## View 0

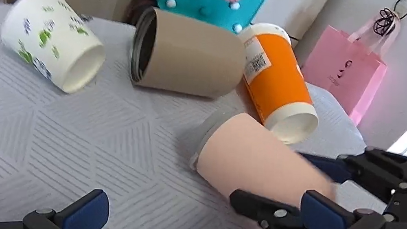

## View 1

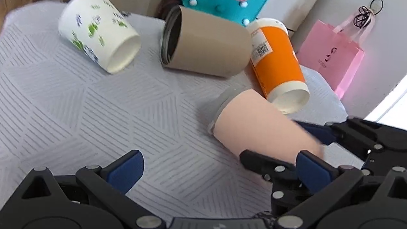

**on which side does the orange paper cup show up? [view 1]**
Right.

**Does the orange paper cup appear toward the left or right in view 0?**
Right.

